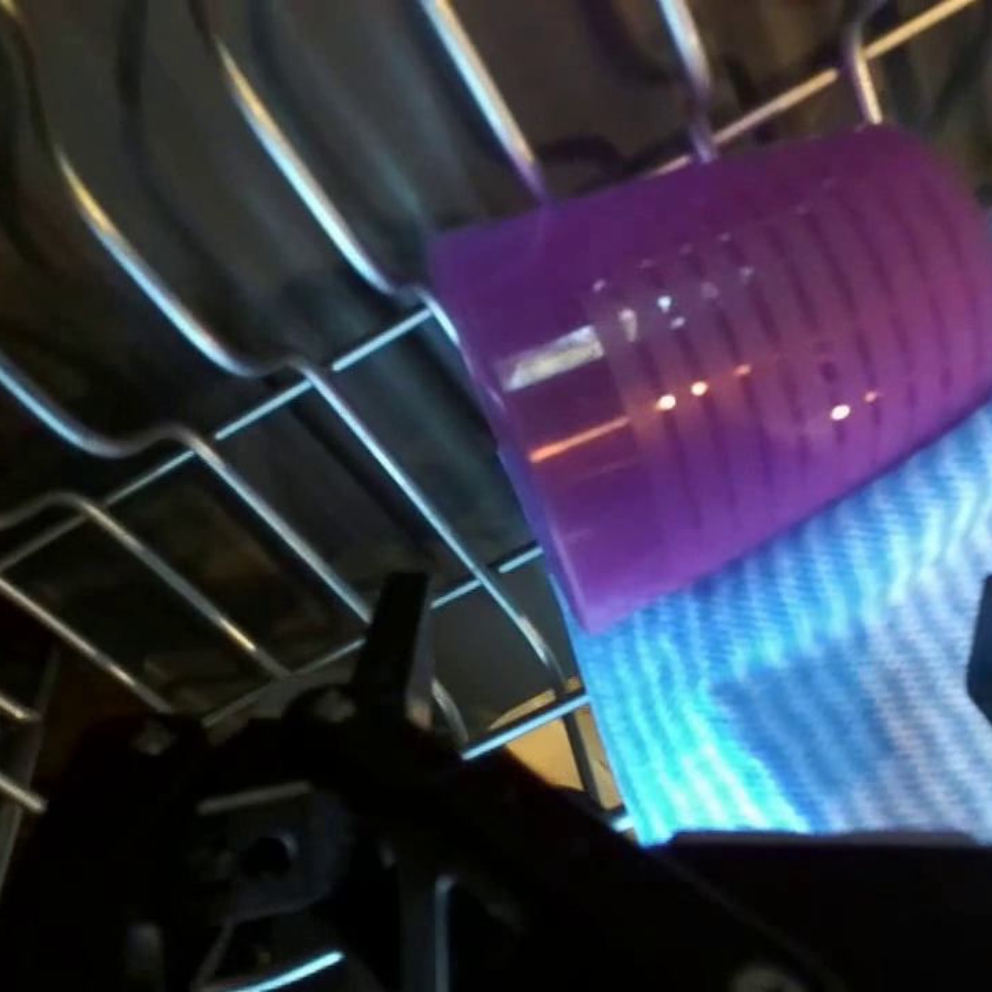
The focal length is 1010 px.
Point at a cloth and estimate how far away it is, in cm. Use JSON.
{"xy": [860, 717], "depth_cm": 18.3}
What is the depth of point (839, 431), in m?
0.164
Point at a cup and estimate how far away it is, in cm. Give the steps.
Position in the image: (737, 358)
Endpoints: (676, 171), (818, 512)
Span in pixels = √((818 - 676)² + (512 - 171)²) = 369 px
Real span ≈ 6.2 cm
Depth = focal length · real span / span in pixels = 1010 · 6.2 / 369 = 17.0 cm
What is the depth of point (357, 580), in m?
0.267
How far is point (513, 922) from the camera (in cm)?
8.1
